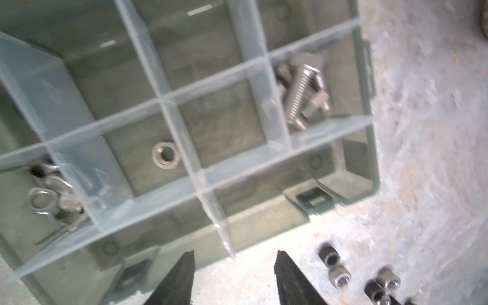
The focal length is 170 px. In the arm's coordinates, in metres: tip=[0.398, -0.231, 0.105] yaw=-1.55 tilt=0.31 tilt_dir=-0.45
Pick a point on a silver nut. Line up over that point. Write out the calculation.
Silver nut: pixel (339, 275)
Going straight down, the gripper lands at: (221, 195)
Offset right in the picture ~ 0.155 m
Offset up in the picture ~ -0.113 m
Picture right, in the arm's axes = (cos(yaw), sin(yaw)) = (cos(-1.55), sin(-1.55)) = (0.021, -1.000)
Picture up, in the arm's axes = (-sin(yaw), cos(yaw)) = (1.000, 0.021)
Move = offset right * picture right + offset up * picture up = 0.155 * (0.021, -1.000) + (-0.113) * (1.000, 0.021) = (-0.110, -0.157) m
Target = tip + move = (0.398, -0.231) + (-0.110, -0.157) = (0.288, -0.388) m
Length of the move = sqrt((-0.110)**2 + (-0.157)**2) = 0.192 m
Lined up already (within 0.02 m)? 0.192 >= 0.02, so no
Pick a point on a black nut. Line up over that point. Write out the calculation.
Black nut: pixel (329, 255)
Going straight down, the gripper lands at: (221, 195)
Offset right in the picture ~ 0.133 m
Offset up in the picture ~ -0.081 m
Picture right, in the arm's axes = (cos(yaw), sin(yaw)) = (cos(-1.55), sin(-1.55)) = (0.021, -1.000)
Picture up, in the arm's axes = (-sin(yaw), cos(yaw)) = (1.000, 0.021)
Move = offset right * picture right + offset up * picture up = 0.133 * (0.021, -1.000) + (-0.081) * (1.000, 0.021) = (-0.078, -0.135) m
Target = tip + move = (0.398, -0.231) + (-0.078, -0.135) = (0.320, -0.366) m
Length of the move = sqrt((-0.078)**2 + (-0.135)**2) = 0.156 m
Lined up already (within 0.02 m)? 0.156 >= 0.02, so no
